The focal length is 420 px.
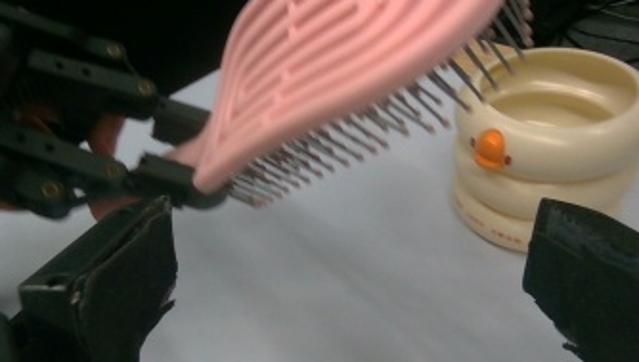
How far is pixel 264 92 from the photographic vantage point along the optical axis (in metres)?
0.122

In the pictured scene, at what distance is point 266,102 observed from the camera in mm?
118

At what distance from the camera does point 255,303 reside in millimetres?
283

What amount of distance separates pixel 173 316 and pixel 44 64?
18.9 cm

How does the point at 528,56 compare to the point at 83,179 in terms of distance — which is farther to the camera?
the point at 528,56

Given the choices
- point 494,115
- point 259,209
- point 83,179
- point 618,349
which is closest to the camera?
point 618,349

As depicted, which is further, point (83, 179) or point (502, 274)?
point (502, 274)

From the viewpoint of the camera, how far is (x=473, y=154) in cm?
24.1

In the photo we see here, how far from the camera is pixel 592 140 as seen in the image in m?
0.206

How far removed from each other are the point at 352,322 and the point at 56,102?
20.2cm

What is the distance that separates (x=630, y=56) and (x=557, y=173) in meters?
1.574

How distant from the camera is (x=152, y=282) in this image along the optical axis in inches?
3.05

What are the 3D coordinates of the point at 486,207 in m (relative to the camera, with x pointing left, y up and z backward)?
(-0.105, -0.017, -0.265)

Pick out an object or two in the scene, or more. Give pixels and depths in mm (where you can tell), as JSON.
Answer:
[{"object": "bristles", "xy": [307, 152]}, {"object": "orange duck-bill detail", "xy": [490, 148], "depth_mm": 225}]

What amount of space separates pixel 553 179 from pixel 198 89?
0.426 meters

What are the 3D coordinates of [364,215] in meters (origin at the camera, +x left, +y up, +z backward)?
(-0.034, -0.027, -0.322)

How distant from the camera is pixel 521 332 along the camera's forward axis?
0.238 meters

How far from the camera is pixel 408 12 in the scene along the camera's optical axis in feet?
0.292
